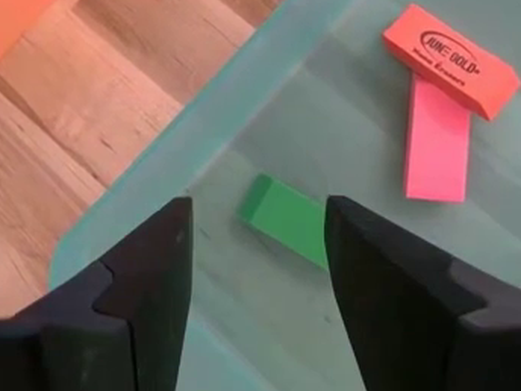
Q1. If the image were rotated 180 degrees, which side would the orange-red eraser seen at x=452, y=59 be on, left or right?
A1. left

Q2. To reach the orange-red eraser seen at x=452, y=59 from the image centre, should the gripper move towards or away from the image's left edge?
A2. away from

